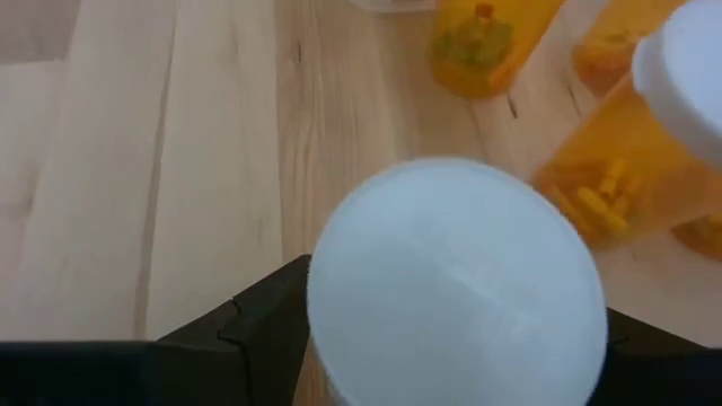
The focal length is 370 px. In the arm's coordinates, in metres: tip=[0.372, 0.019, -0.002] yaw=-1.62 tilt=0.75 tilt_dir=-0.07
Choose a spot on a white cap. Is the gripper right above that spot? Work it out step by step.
White cap: pixel (457, 311)
Spot straight below the gripper: (397, 266)
Error right in the picture ~ 0.003 m
Error up in the picture ~ -0.019 m
Picture right, in the arm's axes = (cos(yaw), sin(yaw)) = (cos(-1.62), sin(-1.62)) = (-0.049, -0.999)
Picture up, in the arm's axes = (-sin(yaw), cos(yaw)) = (0.999, -0.049)
Move = error right * picture right + error up * picture up = 0.003 * (-0.049, -0.999) + (-0.019) * (0.999, -0.049) = (-0.019, -0.002) m
Target = tip + move = (0.372, 0.019) + (-0.019, -0.002) = (0.353, 0.017) m
Length of the move = sqrt((-0.019)**2 + (-0.002)**2) = 0.019 m
Lined up (within 0.02 m)? 0.019 < 0.02, so yes
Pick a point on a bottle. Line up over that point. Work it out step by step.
Bottle: pixel (630, 178)
Spot straight below the gripper: (397, 266)
Error right in the picture ~ 0.060 m
Error up in the picture ~ 0.019 m
Picture right, in the arm's axes = (cos(yaw), sin(yaw)) = (cos(-1.62), sin(-1.62)) = (-0.049, -0.999)
Picture up, in the arm's axes = (-sin(yaw), cos(yaw)) = (0.999, -0.049)
Move = error right * picture right + error up * picture up = 0.060 * (-0.049, -0.999) + 0.019 * (0.999, -0.049) = (0.016, -0.061) m
Target = tip + move = (0.372, 0.019) + (0.016, -0.061) = (0.388, -0.042) m
Length of the move = sqrt(0.016**2 + (-0.061)**2) = 0.063 m
Already lined up (within 0.02 m)? 0.063 >= 0.02, so no
